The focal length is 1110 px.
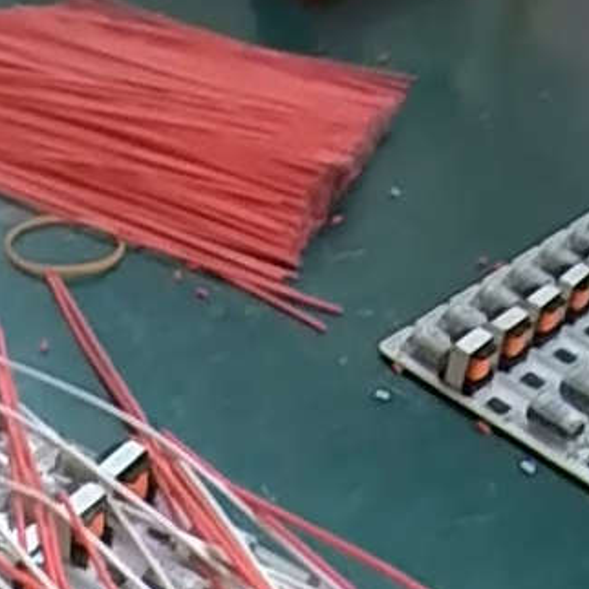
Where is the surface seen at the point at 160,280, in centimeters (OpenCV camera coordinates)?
(-3.6, -0.4, 30.1)

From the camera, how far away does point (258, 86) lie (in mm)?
382

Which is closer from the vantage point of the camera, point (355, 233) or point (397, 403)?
point (397, 403)

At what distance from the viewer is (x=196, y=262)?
309 millimetres

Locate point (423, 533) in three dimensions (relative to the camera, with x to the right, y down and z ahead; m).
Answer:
(0.028, 0.052, 0.240)

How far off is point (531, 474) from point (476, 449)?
14 mm

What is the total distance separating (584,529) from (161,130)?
0.18m

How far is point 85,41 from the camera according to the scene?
39.7cm

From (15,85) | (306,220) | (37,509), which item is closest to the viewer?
(37,509)

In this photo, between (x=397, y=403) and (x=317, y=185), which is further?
(x=317, y=185)

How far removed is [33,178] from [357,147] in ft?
0.33

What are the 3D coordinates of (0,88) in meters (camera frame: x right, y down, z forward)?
(-0.094, -0.066, 0.356)

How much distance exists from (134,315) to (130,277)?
18 millimetres

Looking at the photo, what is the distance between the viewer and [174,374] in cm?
27.0

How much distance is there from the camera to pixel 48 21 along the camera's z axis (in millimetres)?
409

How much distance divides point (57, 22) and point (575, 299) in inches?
8.64

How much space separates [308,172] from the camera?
0.33m

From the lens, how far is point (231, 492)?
228 millimetres

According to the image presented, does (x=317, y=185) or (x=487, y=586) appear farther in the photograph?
(x=317, y=185)

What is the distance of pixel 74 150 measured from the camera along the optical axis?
1.128ft

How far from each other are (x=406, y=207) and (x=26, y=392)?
14.3 cm

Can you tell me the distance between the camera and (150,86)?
14.74 inches

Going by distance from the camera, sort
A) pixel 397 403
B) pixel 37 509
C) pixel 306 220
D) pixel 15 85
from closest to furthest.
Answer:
1. pixel 37 509
2. pixel 397 403
3. pixel 306 220
4. pixel 15 85
